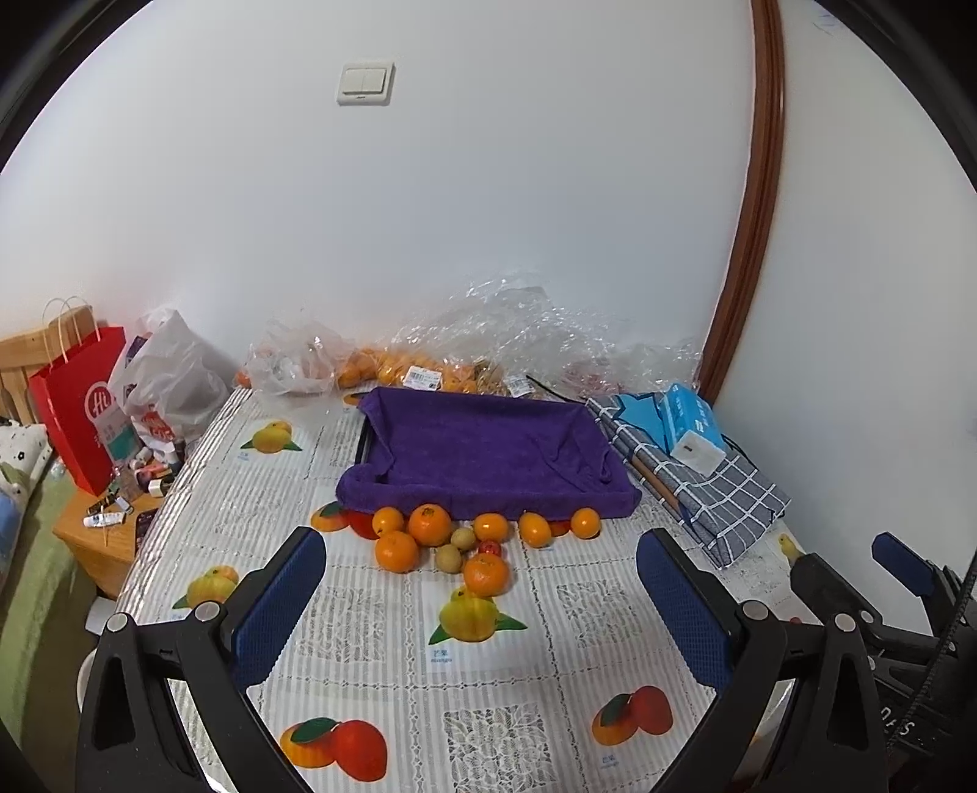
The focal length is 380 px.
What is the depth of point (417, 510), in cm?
36.1
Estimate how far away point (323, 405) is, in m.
0.53
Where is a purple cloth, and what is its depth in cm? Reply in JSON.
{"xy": [473, 455], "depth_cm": 49.2}
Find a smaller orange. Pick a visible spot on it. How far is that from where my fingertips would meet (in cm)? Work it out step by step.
Where the fingertips would meet: pixel (481, 520), depth ~ 13.1 cm
Smaller orange: pixel (490, 527), depth ~ 37.1 cm
Ahead = object depth - fingertip depth = 37.1 - 13.1 = 24.0 cm
Right of the fingertips ~ 0.8 cm
Down from the fingertips ~ 7.1 cm
Distance = sqrt(ahead**2 + right**2 + down**2) = sqrt(24.0**2 + 0.8**2 + 7.1**2) = 25.0 cm
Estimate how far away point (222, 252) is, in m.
0.52
